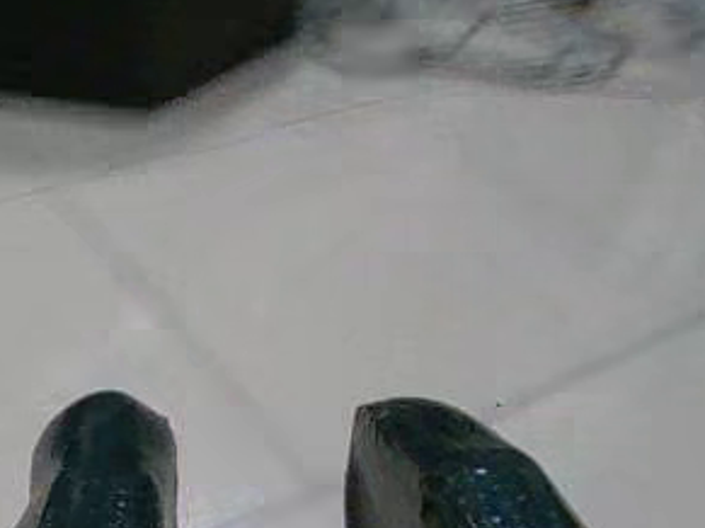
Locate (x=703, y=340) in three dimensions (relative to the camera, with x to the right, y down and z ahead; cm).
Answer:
(33.2, 7.6, 100.8)

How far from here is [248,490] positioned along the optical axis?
31.25 inches

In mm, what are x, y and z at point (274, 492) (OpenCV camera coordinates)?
(-63, 188, 796)

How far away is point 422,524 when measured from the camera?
0.076 metres

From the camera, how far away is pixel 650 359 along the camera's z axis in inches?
38.38

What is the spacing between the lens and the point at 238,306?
94.9 cm

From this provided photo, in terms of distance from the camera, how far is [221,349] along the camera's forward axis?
903mm

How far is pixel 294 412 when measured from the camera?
0.861 m

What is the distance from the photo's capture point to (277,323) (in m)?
0.938

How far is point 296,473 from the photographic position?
0.814m

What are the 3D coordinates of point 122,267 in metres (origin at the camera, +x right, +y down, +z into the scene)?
(-0.229, 0.003, 0.961)

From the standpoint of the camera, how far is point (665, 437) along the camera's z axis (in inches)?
35.55
